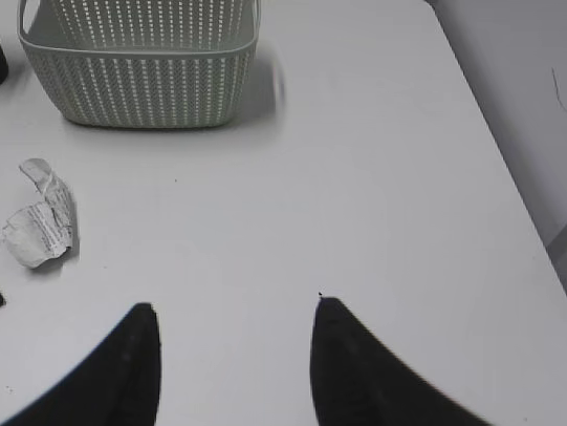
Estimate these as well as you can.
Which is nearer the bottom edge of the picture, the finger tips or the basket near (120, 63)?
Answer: The finger tips
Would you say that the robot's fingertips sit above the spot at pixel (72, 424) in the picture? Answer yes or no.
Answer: Yes
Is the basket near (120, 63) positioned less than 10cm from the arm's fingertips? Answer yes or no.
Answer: No
